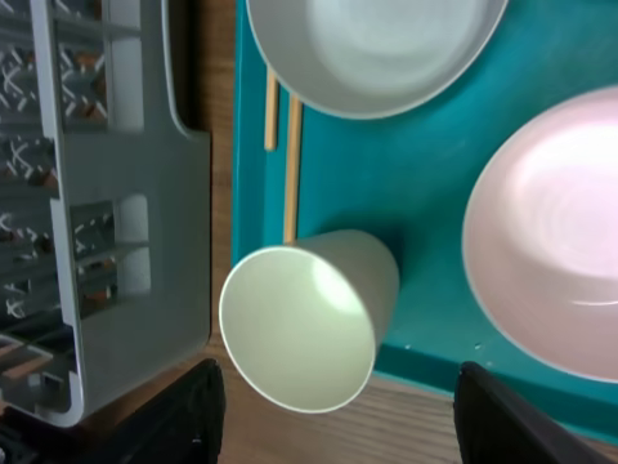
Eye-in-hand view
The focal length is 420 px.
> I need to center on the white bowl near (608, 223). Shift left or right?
right
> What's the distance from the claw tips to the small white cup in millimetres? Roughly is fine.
approximately 150 millimeters
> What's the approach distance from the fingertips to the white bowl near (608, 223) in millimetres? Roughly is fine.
approximately 112 millimeters
